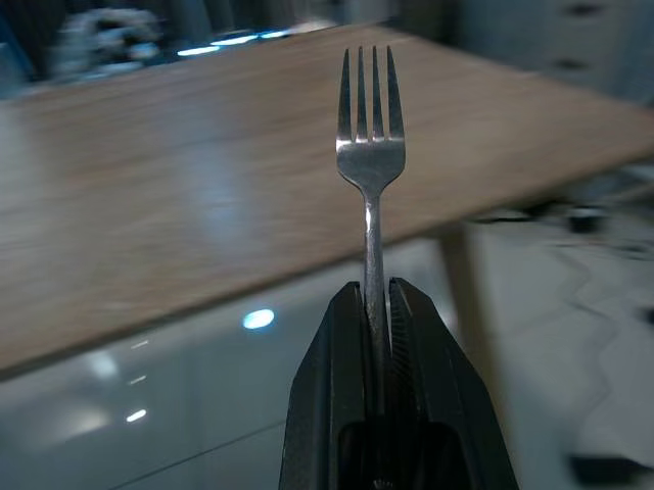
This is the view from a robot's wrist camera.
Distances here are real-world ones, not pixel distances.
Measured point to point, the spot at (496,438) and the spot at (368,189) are 8 cm apart.
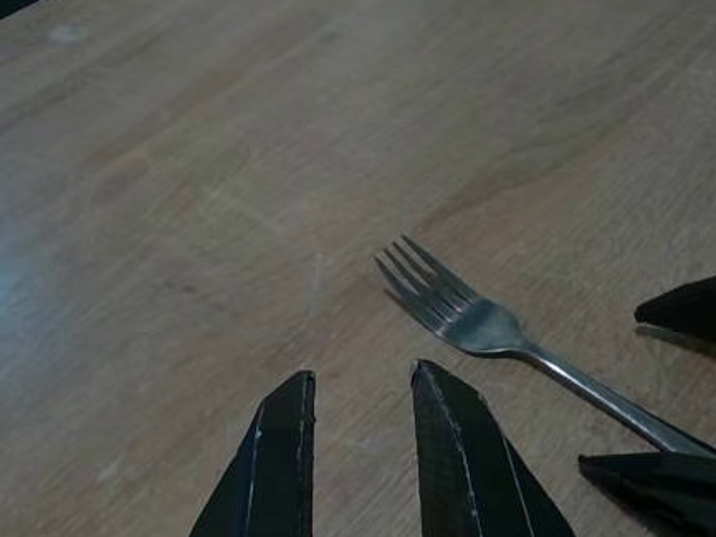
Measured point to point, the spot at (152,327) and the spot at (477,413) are 17 cm apart.
